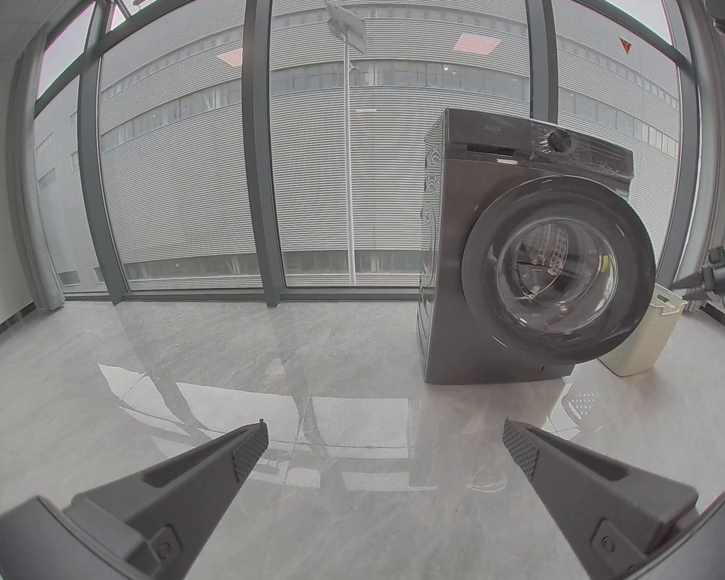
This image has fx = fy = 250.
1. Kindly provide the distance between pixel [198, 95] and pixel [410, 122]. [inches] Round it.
48 inches.
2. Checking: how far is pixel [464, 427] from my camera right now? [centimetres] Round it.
66 centimetres.
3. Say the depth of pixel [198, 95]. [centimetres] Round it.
109 centimetres.
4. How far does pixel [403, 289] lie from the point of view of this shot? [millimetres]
1470 millimetres.
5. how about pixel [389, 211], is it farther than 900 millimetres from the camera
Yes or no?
Yes.
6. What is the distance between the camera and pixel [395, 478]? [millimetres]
538 millimetres.
